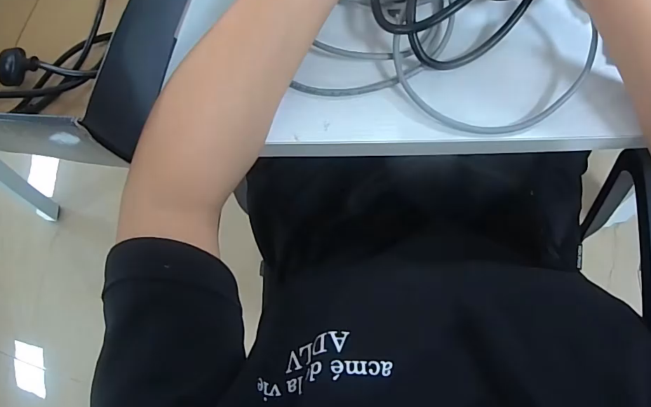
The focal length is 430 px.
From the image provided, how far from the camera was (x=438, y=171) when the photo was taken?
0.37 m

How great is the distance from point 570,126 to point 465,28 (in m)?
0.11

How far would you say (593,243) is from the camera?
95.7cm

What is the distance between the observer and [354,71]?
292 millimetres

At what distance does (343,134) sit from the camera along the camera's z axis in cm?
28.3

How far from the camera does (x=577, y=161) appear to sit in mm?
467

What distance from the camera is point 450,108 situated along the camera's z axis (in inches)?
10.77

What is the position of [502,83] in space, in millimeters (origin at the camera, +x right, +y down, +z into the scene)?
(123, -83, 274)

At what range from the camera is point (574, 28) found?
28.4 centimetres

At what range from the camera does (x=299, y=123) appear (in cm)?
28.7

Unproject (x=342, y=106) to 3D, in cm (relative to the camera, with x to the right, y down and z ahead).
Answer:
(1.1, -6.5, 28.5)

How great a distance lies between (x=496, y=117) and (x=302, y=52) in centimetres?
13.7

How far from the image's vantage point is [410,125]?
10.95 inches

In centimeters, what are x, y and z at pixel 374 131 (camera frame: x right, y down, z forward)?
(3.2, -4.7, 28.1)
